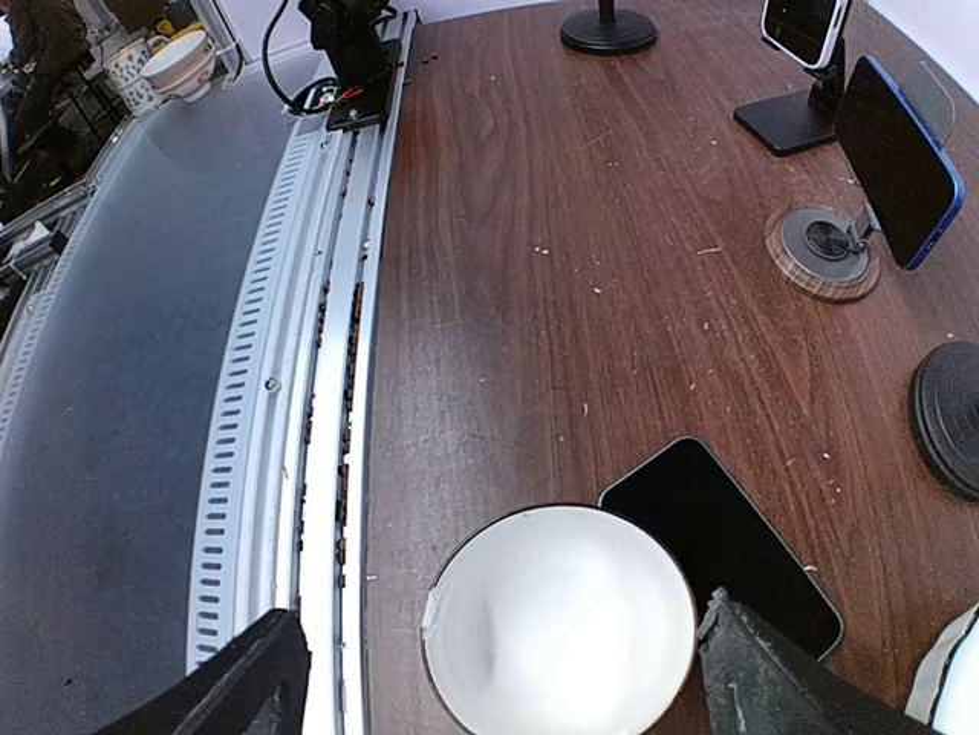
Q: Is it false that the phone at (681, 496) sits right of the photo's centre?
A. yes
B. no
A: B
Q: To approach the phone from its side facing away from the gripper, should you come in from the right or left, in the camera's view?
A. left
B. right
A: B
